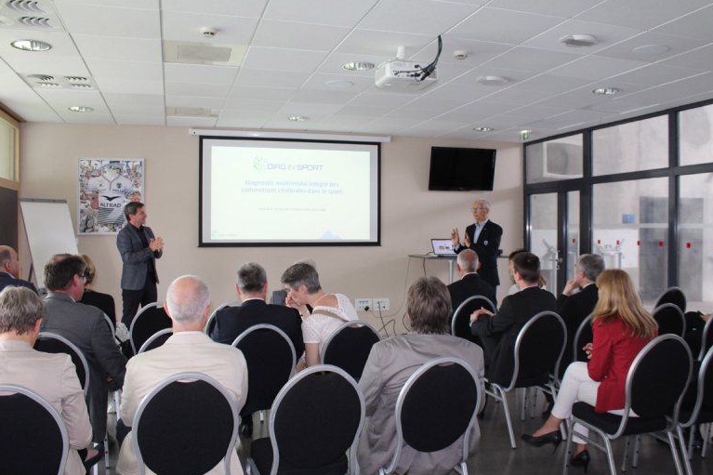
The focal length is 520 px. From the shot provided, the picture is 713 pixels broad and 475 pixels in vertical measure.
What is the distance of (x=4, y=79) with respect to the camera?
469 centimetres

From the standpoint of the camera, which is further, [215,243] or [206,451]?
[215,243]

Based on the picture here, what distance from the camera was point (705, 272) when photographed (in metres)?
5.46

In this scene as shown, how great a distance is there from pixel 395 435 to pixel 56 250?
535cm

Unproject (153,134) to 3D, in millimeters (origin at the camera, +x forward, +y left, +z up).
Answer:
(6854, 2661, 1355)

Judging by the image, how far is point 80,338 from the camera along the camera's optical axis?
110 inches

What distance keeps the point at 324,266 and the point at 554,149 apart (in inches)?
149

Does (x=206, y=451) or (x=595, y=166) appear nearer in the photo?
(x=206, y=451)

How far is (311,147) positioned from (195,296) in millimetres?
5404

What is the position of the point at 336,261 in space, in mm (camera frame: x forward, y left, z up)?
(7536, 282, -349)

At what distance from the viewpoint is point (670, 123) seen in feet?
18.9

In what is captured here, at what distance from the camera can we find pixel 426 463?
2.28 m

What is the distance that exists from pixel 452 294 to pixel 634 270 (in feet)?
11.2

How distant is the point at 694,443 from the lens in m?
3.37

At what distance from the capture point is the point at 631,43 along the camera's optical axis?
12.4 feet

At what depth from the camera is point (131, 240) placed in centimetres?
551

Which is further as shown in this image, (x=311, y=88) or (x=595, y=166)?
(x=595, y=166)

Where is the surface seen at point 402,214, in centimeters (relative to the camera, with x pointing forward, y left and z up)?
(779, -68, 35)

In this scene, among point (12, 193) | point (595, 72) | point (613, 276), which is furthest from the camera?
point (12, 193)

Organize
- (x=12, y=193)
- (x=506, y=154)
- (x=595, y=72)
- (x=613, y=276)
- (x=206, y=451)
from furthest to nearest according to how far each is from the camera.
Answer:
(x=506, y=154), (x=12, y=193), (x=595, y=72), (x=613, y=276), (x=206, y=451)

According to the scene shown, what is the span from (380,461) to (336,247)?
17.6ft

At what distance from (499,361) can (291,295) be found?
146cm

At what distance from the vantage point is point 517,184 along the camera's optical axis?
27.3 feet
